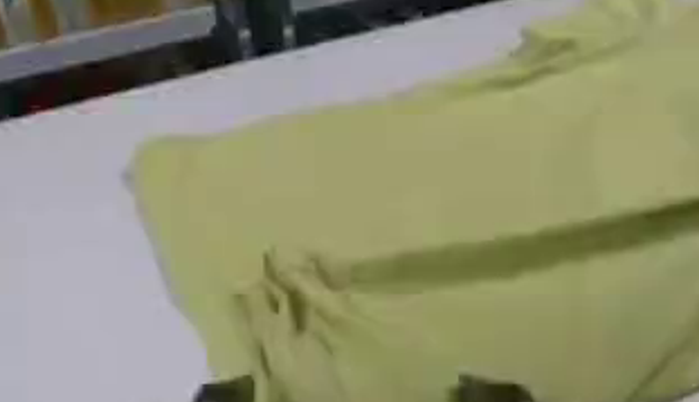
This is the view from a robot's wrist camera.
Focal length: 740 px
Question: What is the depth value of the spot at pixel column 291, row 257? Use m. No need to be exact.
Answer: roughly 0.32m

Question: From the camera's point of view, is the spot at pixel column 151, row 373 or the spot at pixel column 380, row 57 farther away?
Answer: the spot at pixel column 380, row 57

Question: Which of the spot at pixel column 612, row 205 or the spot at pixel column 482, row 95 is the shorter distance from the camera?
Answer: the spot at pixel column 612, row 205

